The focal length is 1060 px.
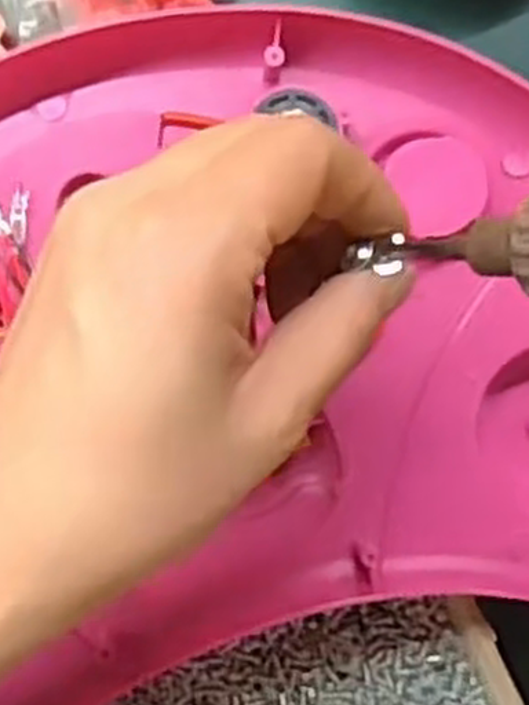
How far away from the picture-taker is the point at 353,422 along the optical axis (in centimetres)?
35.0

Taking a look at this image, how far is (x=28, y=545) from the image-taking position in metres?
0.221

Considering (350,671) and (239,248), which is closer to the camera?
(239,248)

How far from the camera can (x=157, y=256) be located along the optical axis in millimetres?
213

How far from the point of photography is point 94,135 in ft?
1.128

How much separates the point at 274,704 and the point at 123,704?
0.174 ft

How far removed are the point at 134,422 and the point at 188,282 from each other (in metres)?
0.031

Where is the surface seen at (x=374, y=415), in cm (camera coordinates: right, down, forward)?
(3.5, 2.1, 34.9)

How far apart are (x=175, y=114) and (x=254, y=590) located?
157mm

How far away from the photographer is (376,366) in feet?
1.147

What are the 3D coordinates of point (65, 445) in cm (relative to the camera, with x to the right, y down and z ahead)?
(-4.2, 2.0, 21.9)

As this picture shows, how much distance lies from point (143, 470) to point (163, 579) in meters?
0.133

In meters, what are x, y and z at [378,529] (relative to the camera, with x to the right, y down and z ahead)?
(0.036, 0.058, 0.348)

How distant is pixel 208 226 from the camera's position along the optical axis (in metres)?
0.214

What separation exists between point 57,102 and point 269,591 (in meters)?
0.176

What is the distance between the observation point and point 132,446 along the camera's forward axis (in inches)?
8.60

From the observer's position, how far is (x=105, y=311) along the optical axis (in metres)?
0.216

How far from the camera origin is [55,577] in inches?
8.74

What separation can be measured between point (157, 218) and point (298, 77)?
159mm

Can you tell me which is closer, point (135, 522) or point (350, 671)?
point (135, 522)
